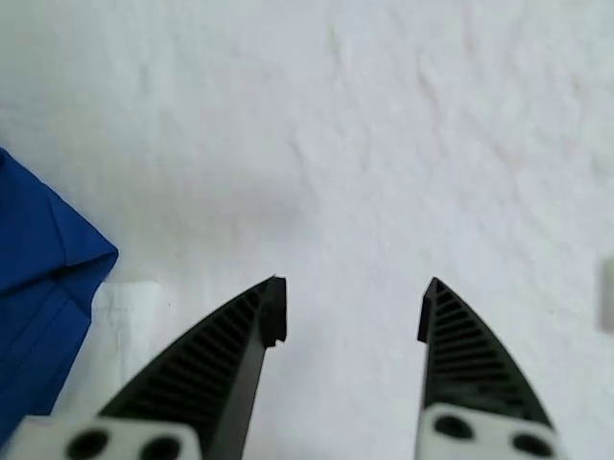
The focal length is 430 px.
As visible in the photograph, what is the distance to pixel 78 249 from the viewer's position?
17.6 centimetres

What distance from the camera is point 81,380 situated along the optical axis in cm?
18.0

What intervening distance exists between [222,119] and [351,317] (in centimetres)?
9.9

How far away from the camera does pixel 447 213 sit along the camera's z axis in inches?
6.84

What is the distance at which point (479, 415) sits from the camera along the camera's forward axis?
0.077 metres

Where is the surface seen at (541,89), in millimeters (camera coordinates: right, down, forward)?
(89, -53, 164)

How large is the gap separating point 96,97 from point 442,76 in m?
0.141

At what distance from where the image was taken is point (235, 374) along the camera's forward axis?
0.094 m

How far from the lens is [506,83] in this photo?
0.165 meters

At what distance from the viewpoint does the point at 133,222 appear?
0.187 meters

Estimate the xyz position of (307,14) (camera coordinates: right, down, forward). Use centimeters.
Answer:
(0.0, -8.4, 16.9)

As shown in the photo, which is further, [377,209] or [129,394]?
[377,209]

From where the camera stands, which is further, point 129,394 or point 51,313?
point 51,313

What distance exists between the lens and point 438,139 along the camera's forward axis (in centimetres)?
17.0

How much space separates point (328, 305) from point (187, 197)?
75 mm

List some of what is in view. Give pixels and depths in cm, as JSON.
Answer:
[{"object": "blue shirt", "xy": [38, 288], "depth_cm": 17.3}]

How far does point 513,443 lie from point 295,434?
0.138m
